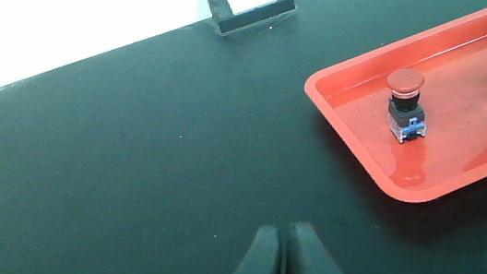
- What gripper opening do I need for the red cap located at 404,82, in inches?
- Approximately 1.4 in.
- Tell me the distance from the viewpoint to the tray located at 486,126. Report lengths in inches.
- Approximately 19.9 in.
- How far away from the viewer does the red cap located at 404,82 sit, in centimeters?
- Approximately 47.1 cm.
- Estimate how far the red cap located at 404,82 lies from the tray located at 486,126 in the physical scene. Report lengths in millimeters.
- Approximately 113 mm.
